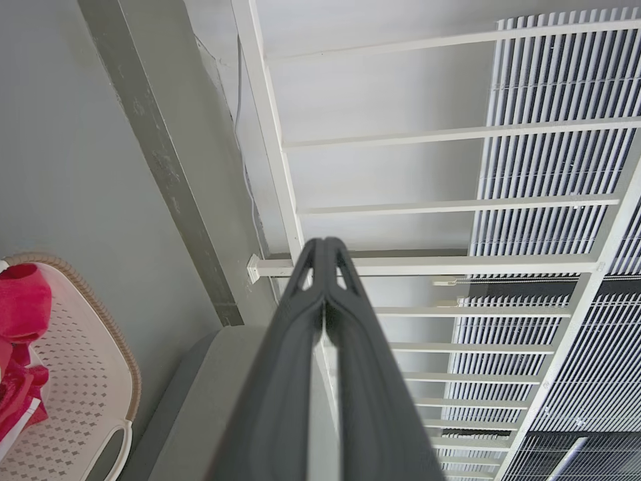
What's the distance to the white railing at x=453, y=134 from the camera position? About 68.2 cm
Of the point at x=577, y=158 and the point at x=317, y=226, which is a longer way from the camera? The point at x=317, y=226
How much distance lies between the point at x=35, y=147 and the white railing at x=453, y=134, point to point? About 72.9 cm
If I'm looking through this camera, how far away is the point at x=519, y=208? About 77.4 cm
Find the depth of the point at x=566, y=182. About 74.8 cm
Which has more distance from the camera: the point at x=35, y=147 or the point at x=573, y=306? The point at x=573, y=306
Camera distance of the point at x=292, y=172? About 104.5 cm
